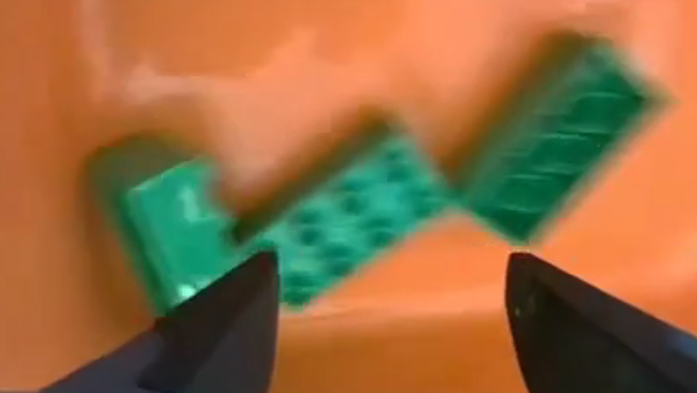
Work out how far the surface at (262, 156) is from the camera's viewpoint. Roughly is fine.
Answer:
It's about 198 millimeters away.
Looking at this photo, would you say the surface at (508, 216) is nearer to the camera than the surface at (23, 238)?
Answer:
no
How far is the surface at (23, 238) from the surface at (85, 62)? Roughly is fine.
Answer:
Around 64 millimeters, point to point.
